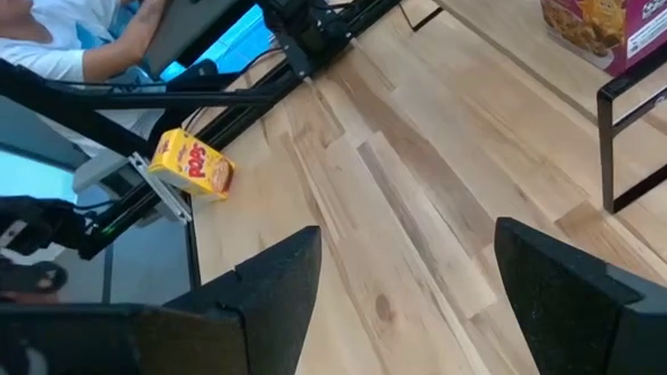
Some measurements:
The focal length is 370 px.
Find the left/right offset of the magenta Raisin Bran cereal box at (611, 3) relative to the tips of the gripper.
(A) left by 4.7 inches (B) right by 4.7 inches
B
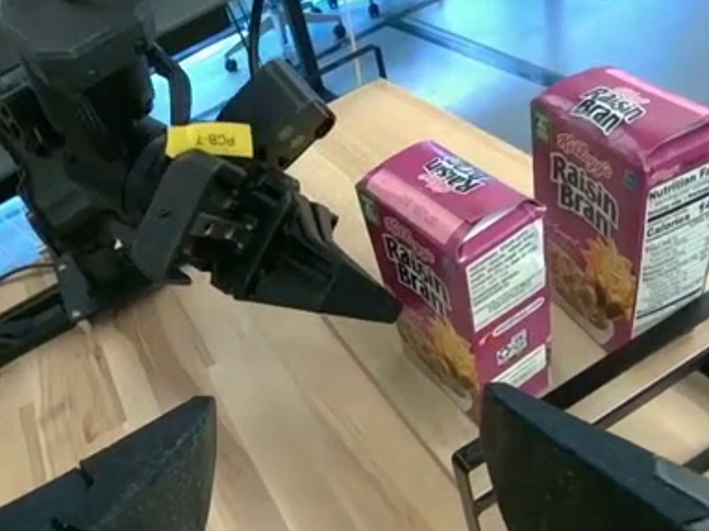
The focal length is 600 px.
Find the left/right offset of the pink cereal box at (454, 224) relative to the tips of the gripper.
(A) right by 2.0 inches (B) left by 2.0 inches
A
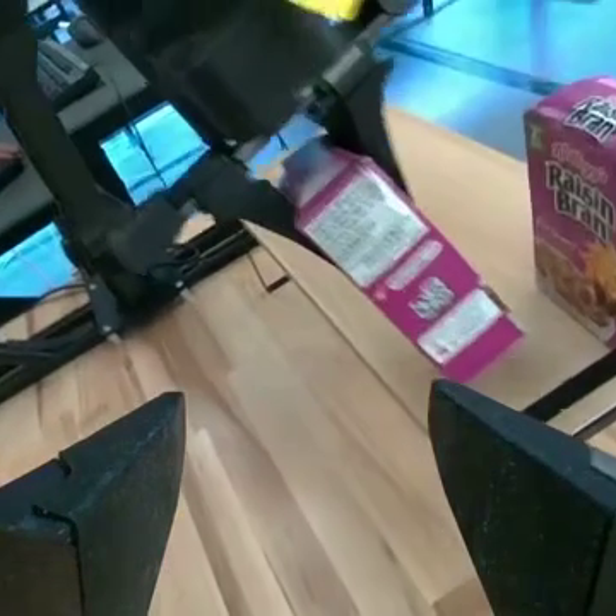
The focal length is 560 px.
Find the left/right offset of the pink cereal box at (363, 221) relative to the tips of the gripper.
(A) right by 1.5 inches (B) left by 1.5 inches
A
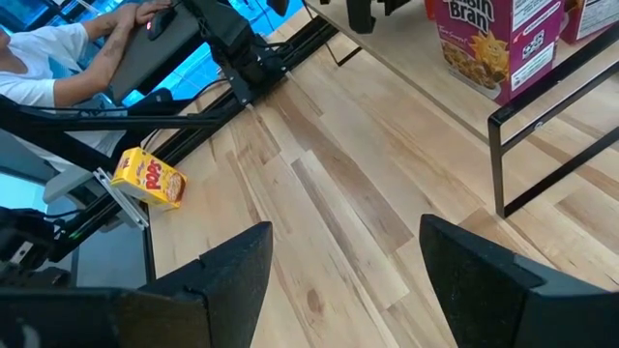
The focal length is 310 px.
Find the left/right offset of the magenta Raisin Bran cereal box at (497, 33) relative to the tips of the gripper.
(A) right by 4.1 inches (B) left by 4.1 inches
A
